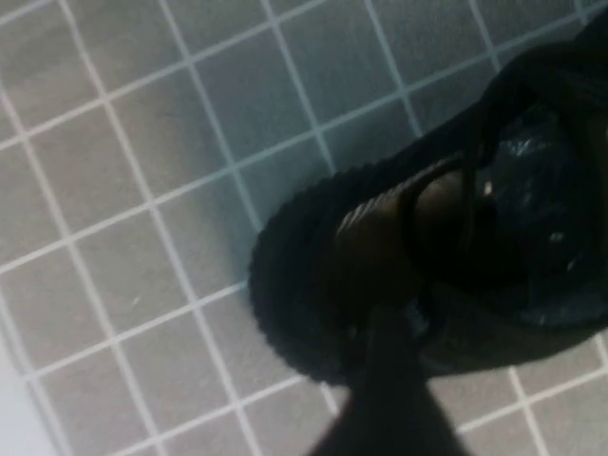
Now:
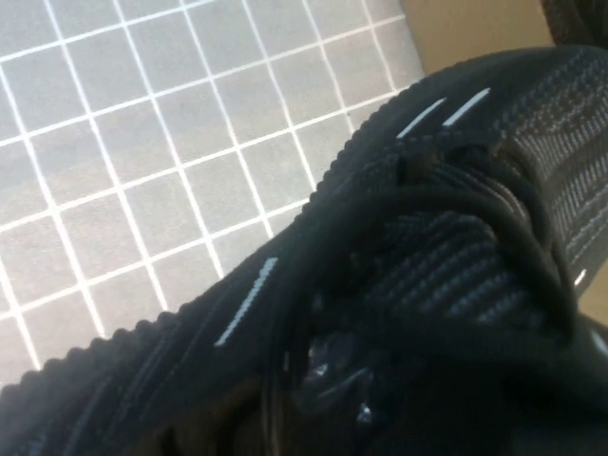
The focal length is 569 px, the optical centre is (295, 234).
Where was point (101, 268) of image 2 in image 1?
[252, 143]
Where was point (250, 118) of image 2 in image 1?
out of view
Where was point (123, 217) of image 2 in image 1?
[278, 67]
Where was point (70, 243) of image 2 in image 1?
[209, 109]
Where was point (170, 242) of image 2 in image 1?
[345, 102]
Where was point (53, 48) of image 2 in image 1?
out of view
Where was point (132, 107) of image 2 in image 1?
out of view
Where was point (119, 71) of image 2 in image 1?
out of view
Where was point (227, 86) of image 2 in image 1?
out of view
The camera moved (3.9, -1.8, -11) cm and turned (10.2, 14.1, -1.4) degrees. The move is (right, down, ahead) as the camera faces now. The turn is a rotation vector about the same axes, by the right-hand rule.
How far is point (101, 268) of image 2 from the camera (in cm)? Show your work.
Match in image 1: (252, 143)
Lens distortion: small
Without the rotation = (252, 143) rotated by (-10.2, -14.1, 1.4) degrees = (108, 241)
Shift in y = 241 − 268 = -27 px
Pixels from centre = 241 − 234 = 7 px
Depth = (focal length × move down − pixels from centre × move ahead) / shift = (569 × (-1.8) − 7 × (-11)) / (-27) = (-1024.2 − (-77)) / (-27) = -947.2 / (-27) = 35.1 cm
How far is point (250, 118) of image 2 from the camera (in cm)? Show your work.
Match in image 1: out of view, so can't triangulate
Estimated depth ≈ 37.2 cm
